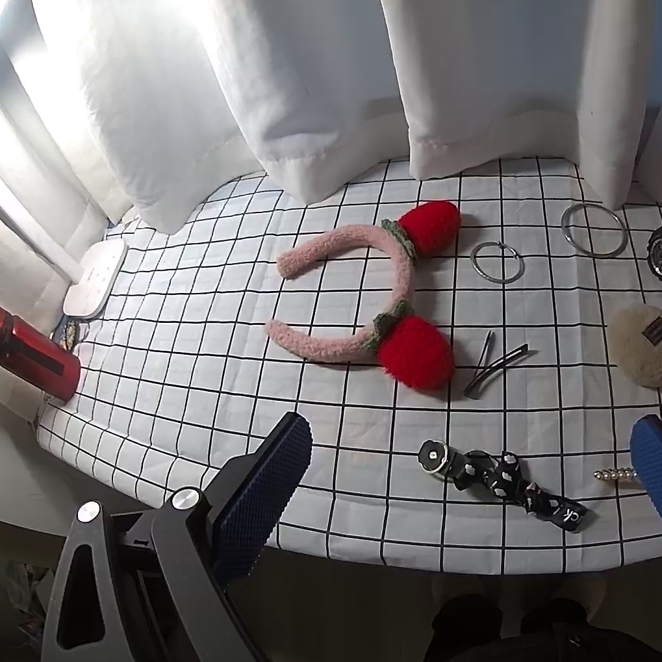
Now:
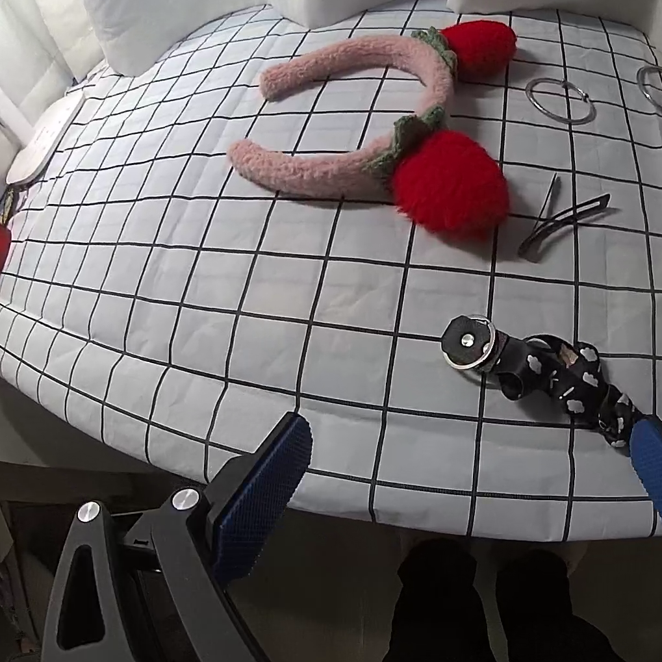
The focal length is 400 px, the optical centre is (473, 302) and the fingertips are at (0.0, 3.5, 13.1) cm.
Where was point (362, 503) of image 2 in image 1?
[376, 553]
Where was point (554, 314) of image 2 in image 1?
[490, 433]
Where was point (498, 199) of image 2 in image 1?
[444, 365]
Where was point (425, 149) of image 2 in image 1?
[396, 333]
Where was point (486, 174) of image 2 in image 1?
[436, 348]
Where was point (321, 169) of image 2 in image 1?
[331, 349]
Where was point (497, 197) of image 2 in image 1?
[443, 364]
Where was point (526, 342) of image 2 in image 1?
[467, 455]
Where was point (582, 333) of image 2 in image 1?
[509, 444]
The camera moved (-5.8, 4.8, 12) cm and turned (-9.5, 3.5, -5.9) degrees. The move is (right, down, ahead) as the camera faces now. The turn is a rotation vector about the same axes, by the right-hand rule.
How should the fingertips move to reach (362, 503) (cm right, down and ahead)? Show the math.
Match in image 1: (376, 553)
Lens distortion: too large to triangulate
Depth by eye ≈ 16.7 cm
Right of the camera ≈ -5.3 cm
Down from the camera ≈ 9.5 cm
Offset = (right, down, depth) − fingertips = (-5.3, 9.5, 16.7) − (0.0, 3.5, 13.1) = (-5.3, 6.0, 3.6) cm
Would the fingertips close on that exact spot? no
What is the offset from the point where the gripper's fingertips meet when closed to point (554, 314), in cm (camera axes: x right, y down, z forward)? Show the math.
Match in image 1: (490, 433)
Lens distortion: small
With the camera's turn undone = (490, 433) rotated by (9.5, -3.5, 5.9) degrees = (456, 363)
Shift in x = 456 − 554 = -98 px
Pixels from centre = 456 − 473 = -17 px
Depth = (focal length × move right − pixels from centre × move ahead) ÷ shift = (400 × (-5.8) − (-17) × 12) ÷ (-98) = (-2320 − (-204)) ÷ (-98) = -2116 ÷ (-98) = 21.6 cm
Right of the camera = (x − centre x) × depth ÷ focal length = (554 − 473) × 21.6 ÷ 400 = 4.4 cm
Down from the camera = (y − centre y) × depth ÷ focal length = (314 − 302) × 21.6 ÷ 400 = 0.6 cm
Offset = (right, down, depth) − fingertips = (4.4, 0.6, 21.6) − (0.0, 3.5, 13.1) = (4.4, -2.9, 8.5) cm
Would the fingertips close on that exact spot? no
